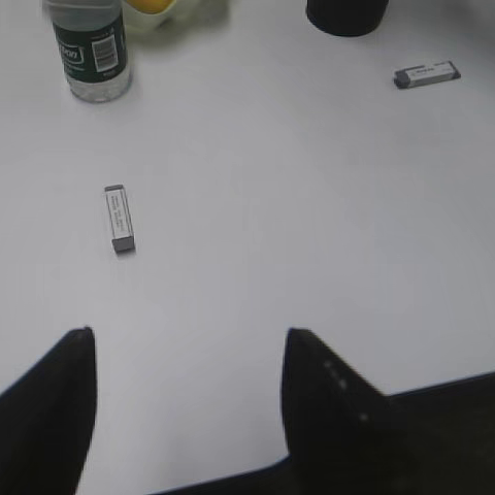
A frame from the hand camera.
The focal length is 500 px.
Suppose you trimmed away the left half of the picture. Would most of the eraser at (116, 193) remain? no
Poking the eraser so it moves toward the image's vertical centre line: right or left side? left
